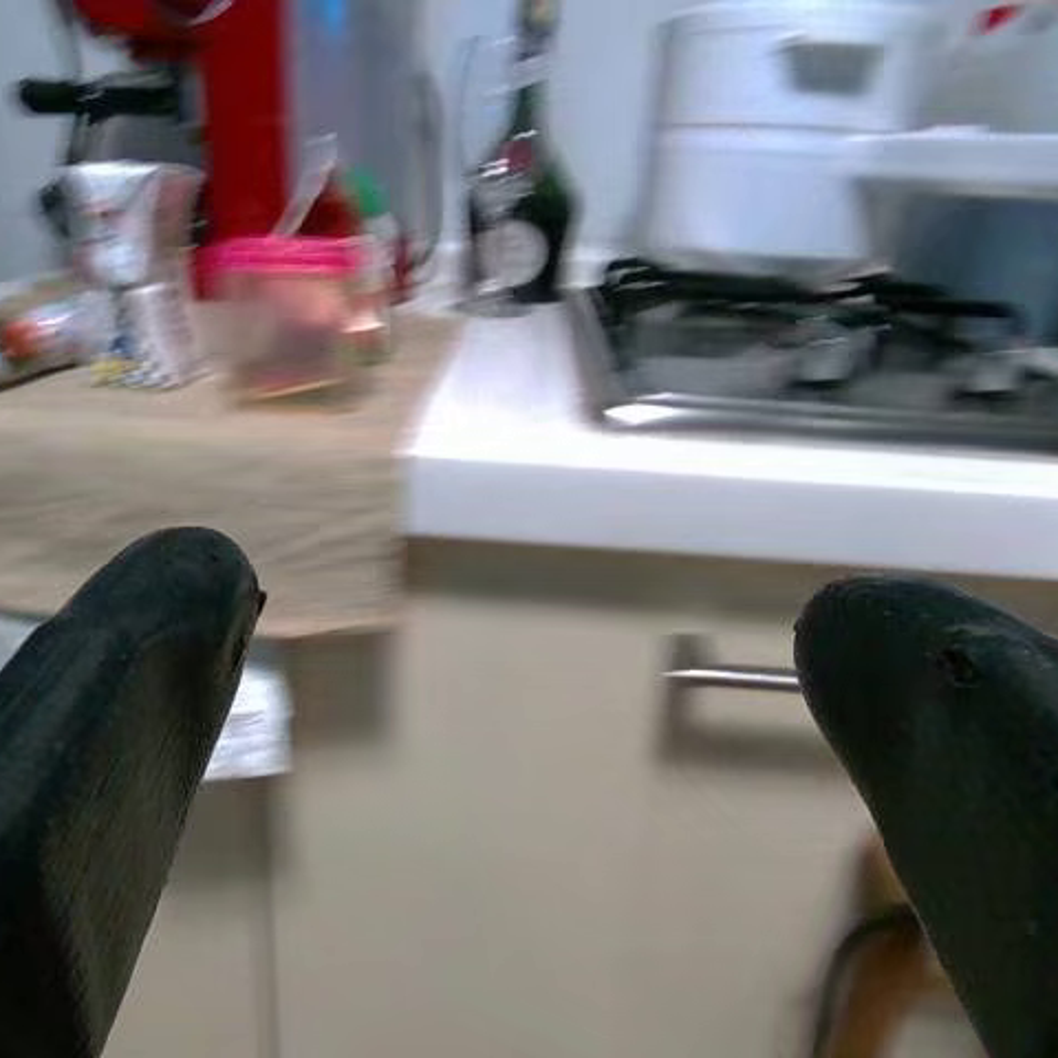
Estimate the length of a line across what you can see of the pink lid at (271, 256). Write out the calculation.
Real size ≈ 6.2 cm
Edges: (201, 259), (360, 253)
Size in pixels = √((360 − 201)² + (259 − 253)²) = 159 px
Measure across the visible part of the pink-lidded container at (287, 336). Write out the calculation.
Real size ≈ 6.4 cm
Edges: (282, 240), (291, 398)
Size in pixels = √((291 − 282)² + (398 − 240)²) = 158 px
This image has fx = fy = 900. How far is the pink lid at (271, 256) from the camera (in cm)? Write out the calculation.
Depth = focal length × real size ÷ size in pixels = 900 × 6.2 ÷ 159 = 35.1 cm
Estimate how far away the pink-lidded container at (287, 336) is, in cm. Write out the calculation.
Depth = focal length × real size ÷ size in pixels = 900 × 6.4 ÷ 158 = 36.5 cm
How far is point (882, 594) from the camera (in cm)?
8.9
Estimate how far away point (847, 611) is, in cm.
9.3
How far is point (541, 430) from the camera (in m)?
0.38
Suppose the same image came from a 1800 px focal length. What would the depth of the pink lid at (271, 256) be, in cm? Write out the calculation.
Depth = focal length × real size ÷ size in pixels = 1800 × 6.2 ÷ 159 = 70.2 cm
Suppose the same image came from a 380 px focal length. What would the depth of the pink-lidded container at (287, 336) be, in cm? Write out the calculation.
Depth = focal length × real size ÷ size in pixels = 380 × 6.4 ÷ 158 = 15.4 cm
